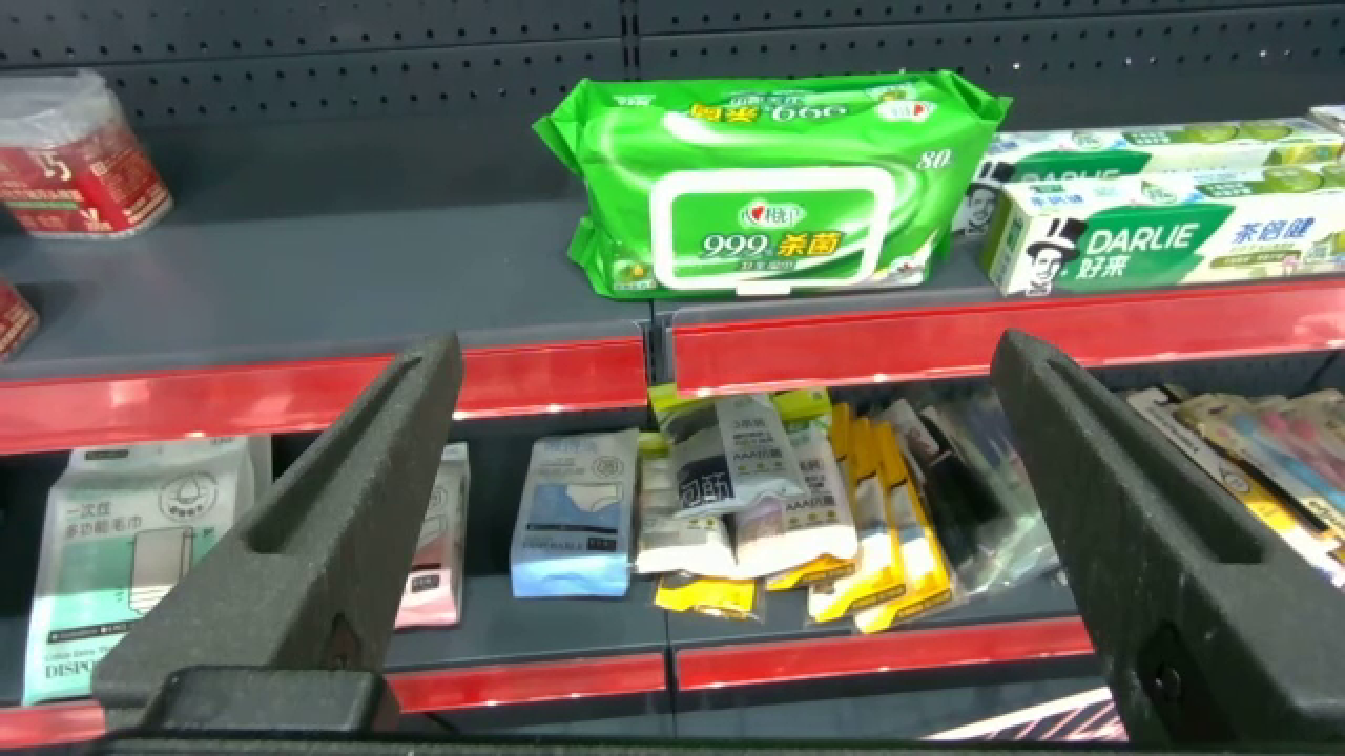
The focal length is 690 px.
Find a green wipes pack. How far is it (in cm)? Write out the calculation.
Position in the image: (778, 185)
Edges: (588, 189), (967, 180)
Span in the image = √((967 - 588)² + (189 - 180)²) = 379 px
Real span ≈ 15.3 cm
Depth = focal length · real span / span in the image = 690 · 15.3 / 379 = 27.9 cm
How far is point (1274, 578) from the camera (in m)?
0.07
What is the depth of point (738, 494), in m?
0.66
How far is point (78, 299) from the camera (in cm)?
37.6
